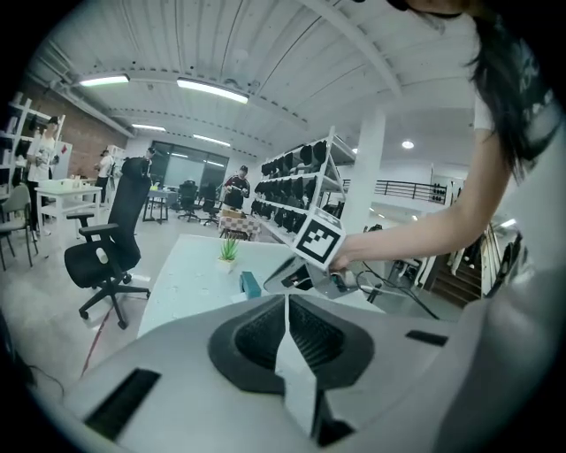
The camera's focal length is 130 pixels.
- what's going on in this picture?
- a fisheye view of a big workshop-like room with a light-coloured table holding a small potted plant, someone's arm reaching in from the right, and office chairs, shelves of dark items and a few people in the background.
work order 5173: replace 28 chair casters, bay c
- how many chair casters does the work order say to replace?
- 28 casters
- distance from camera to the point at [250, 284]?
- 1.0 ft
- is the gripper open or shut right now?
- can't tell for sure from this view
